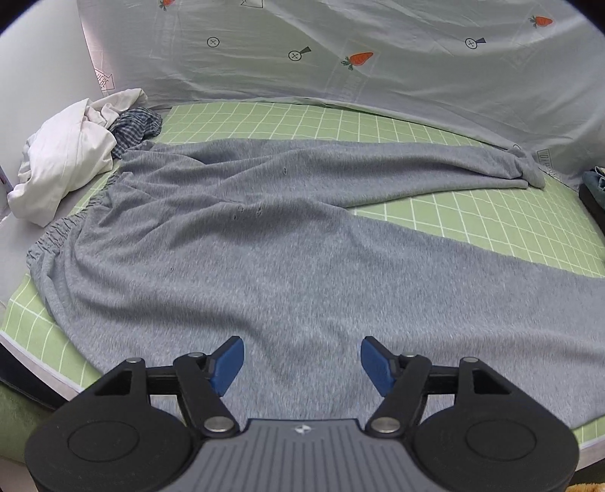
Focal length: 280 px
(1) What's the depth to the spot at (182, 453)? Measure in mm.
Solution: 48 millimetres
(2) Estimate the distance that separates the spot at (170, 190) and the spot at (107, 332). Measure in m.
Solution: 0.212 metres
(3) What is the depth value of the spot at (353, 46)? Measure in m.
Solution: 0.453 metres
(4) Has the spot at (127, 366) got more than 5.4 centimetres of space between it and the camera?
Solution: yes
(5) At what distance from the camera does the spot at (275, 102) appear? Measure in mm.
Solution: 560 millimetres
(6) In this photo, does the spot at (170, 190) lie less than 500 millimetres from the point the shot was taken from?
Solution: yes
